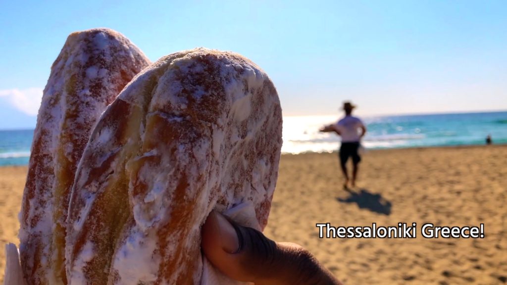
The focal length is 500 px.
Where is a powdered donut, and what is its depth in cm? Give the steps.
Location: (171, 167)
Edge pixels: (78, 283), (252, 62)
Size in pixels = sqrt((252 - 78)**2 + (283 - 62)**2) = 281 px
True size ~ 12.5 cm
Depth = focal length * true size / size in pixels = 500 * 12.5 / 281 = 22.2 cm
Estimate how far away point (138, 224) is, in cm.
20.9
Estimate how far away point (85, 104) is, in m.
0.267
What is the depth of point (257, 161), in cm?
29.1
